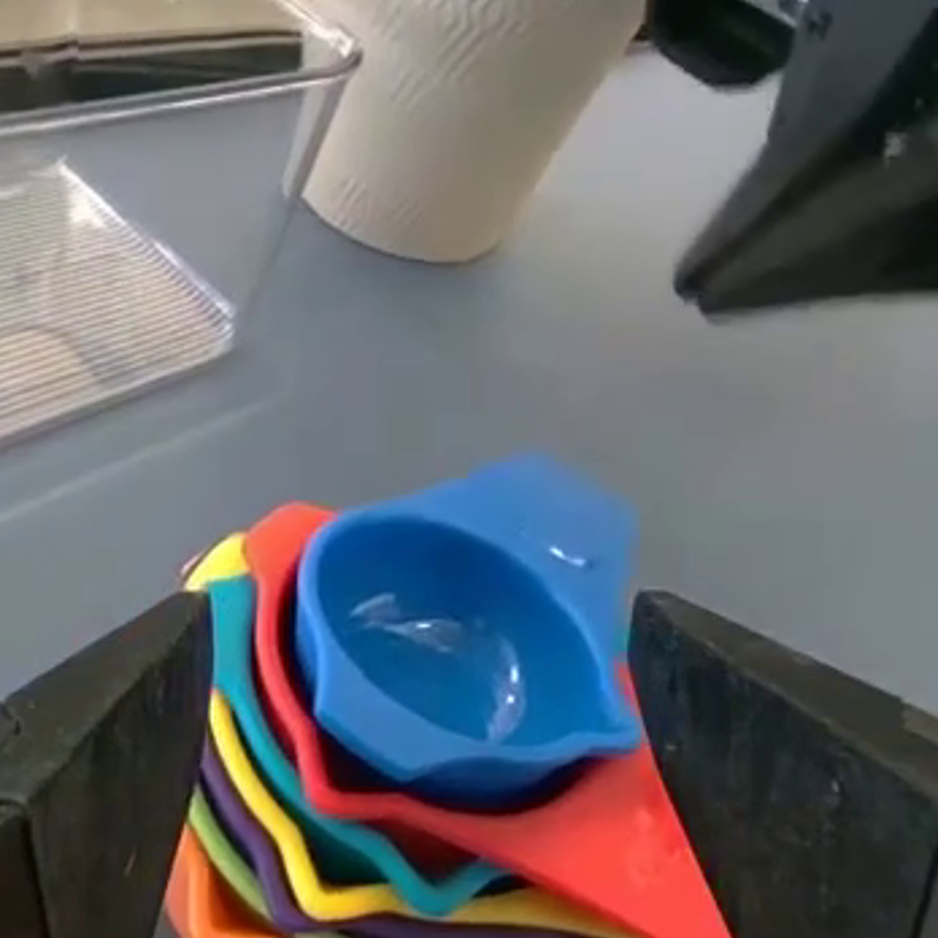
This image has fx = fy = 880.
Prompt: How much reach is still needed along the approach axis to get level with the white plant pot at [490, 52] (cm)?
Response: Still 19.4 cm.

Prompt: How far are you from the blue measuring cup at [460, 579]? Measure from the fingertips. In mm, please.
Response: I'd put it at 44 mm.

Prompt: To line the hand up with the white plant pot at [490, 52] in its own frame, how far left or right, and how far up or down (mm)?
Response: It's 33 mm right and 86 mm up.

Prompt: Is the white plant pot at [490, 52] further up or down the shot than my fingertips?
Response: The white plant pot at [490, 52] is further up in the shot.

